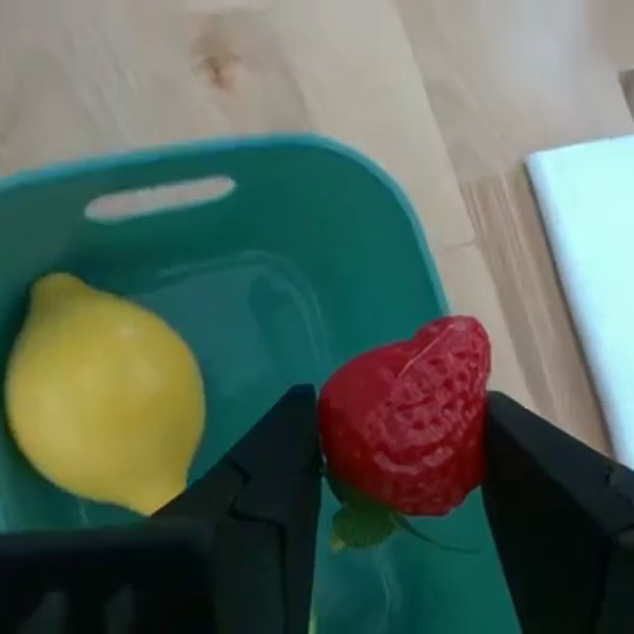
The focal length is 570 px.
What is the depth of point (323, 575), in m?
0.17
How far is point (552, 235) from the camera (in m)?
0.21
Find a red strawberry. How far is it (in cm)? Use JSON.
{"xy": [400, 407], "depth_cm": 9.3}
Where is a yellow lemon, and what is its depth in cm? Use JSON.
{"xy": [103, 386], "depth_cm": 12.1}
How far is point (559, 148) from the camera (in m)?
0.21
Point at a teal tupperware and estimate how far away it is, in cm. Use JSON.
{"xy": [282, 270], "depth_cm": 17.5}
